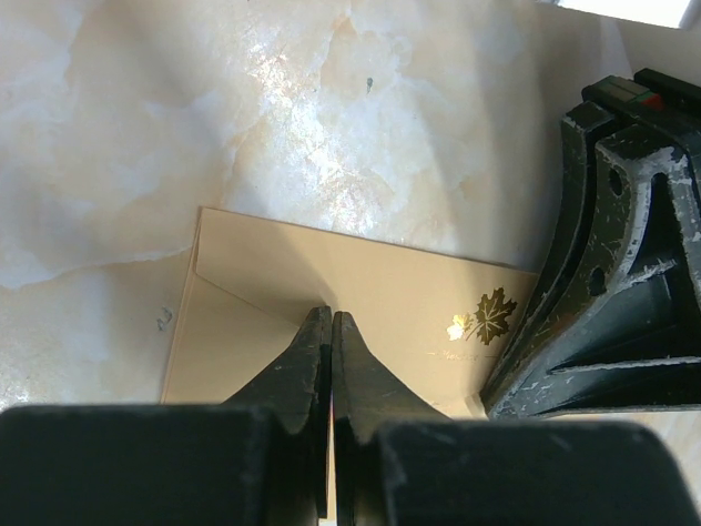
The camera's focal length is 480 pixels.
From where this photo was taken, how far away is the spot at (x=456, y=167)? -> about 16.0 centimeters
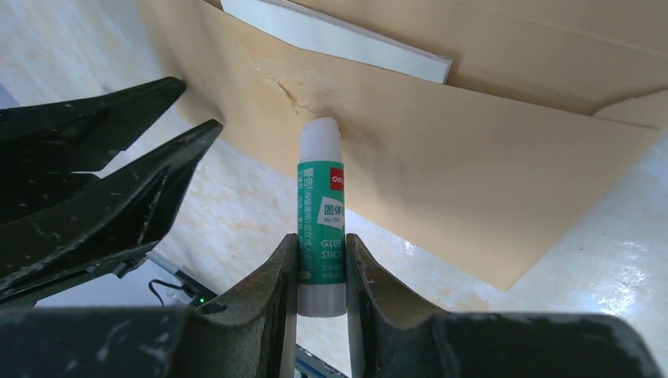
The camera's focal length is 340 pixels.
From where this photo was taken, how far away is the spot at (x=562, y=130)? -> about 9.6 centimeters
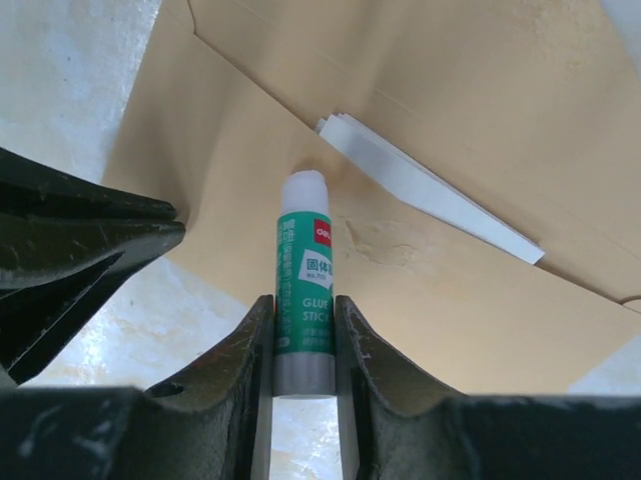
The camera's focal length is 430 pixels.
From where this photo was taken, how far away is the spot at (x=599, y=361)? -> about 18.3 centimeters
